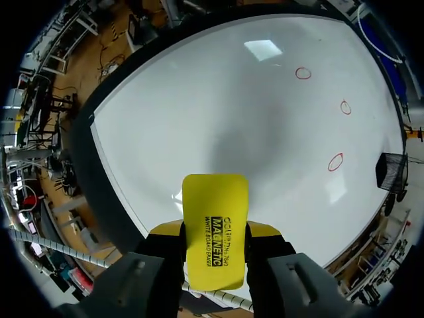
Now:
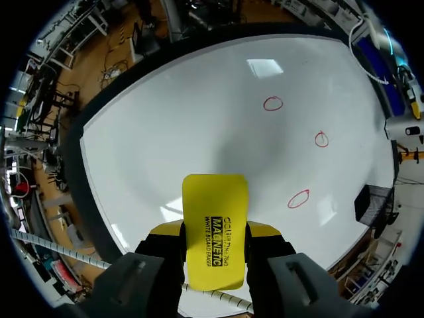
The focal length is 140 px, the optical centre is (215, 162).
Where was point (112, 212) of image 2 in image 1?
[138, 201]
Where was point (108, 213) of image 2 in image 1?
[134, 204]
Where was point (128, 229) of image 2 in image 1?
[160, 218]
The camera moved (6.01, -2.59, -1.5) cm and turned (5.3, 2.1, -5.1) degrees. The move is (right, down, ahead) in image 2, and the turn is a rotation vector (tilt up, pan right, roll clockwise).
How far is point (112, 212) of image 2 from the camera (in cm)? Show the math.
Same point in image 1: (138, 201)
Lens distortion: too large to triangulate
Depth: about 20.3 cm
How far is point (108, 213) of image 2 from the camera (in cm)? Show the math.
Same point in image 1: (134, 204)
Lens distortion: too large to triangulate
Depth: about 20.4 cm
